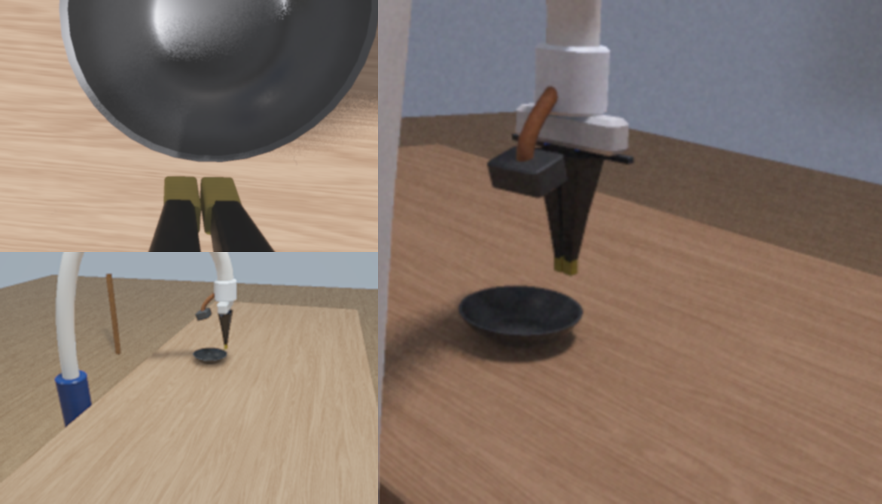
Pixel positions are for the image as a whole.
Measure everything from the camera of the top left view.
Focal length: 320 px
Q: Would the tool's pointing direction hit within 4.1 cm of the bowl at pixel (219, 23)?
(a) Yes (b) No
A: b
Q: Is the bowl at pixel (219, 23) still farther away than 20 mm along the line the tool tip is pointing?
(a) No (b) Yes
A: b
